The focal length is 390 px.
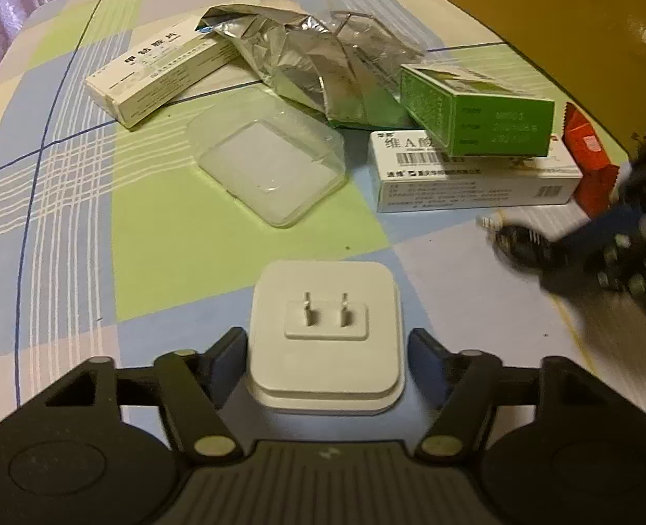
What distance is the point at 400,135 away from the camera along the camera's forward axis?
0.664 feet

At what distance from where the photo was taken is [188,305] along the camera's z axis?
0.600 ft

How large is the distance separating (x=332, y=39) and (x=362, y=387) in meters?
0.20

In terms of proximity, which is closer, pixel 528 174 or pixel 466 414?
pixel 466 414

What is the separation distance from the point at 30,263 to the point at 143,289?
3.63 inches

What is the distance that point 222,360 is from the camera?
0.12 meters

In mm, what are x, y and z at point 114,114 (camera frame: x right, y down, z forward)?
(-160, -110, 250)

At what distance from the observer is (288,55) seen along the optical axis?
207mm

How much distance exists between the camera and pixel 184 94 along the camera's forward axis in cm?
26.8

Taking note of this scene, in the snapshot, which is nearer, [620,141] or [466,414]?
[466,414]

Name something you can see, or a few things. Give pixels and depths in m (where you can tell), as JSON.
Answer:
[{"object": "long white box", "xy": [159, 71], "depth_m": 0.246}, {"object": "white plug adapter", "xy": [326, 326], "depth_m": 0.140}, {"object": "brown cardboard box", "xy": [571, 13], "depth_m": 0.219}, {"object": "clear plastic tray", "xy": [269, 164]}, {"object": "white medicine box", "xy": [472, 180], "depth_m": 0.188}, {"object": "red packet", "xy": [589, 159], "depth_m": 0.185}]

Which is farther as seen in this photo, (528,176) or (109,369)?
(528,176)

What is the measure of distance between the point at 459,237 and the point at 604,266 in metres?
0.08

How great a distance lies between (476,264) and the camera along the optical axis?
19.1 cm

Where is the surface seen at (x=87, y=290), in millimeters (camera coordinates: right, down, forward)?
(-130, 17, 186)

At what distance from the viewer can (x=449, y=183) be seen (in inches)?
7.47

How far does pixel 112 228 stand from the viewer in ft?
0.68

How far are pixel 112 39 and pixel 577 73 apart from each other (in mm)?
459
